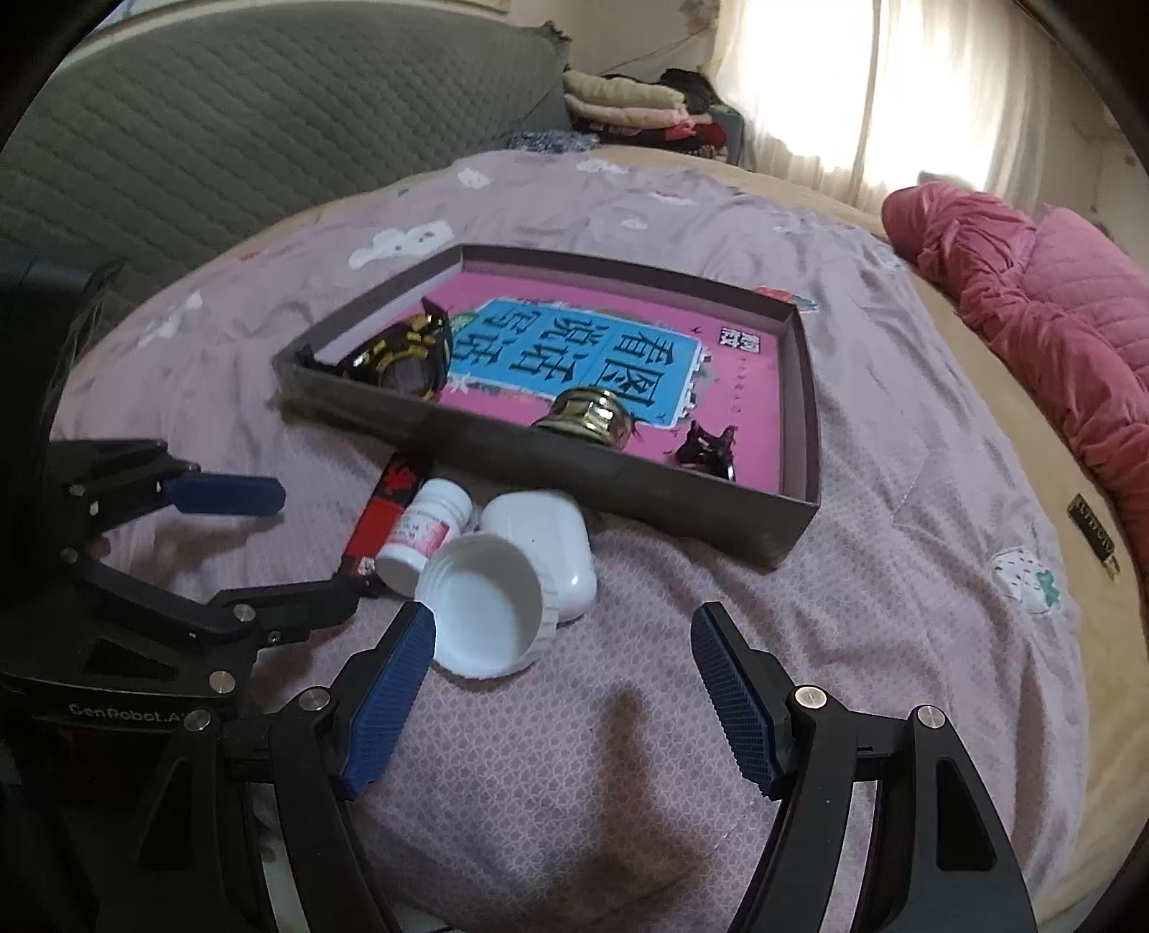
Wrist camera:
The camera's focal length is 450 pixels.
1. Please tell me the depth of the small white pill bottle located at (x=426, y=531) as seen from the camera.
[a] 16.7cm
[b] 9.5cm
a
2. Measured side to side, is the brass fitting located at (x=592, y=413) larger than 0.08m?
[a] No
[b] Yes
a
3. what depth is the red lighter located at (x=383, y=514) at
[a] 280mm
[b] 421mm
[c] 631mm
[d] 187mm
d
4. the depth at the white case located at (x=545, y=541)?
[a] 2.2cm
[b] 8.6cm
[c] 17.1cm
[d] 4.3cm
c
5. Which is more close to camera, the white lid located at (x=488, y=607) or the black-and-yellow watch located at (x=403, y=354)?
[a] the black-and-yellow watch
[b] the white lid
b
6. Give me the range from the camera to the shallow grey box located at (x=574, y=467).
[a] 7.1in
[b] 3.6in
a
